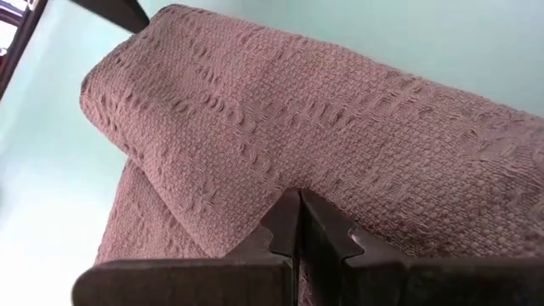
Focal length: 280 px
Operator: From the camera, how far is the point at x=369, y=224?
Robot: Its depth is about 90 millimeters.
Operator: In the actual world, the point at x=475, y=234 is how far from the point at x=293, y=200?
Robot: About 56 millimeters.
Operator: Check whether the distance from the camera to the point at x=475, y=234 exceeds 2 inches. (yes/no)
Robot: Yes.
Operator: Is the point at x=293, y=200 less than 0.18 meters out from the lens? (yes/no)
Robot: Yes.
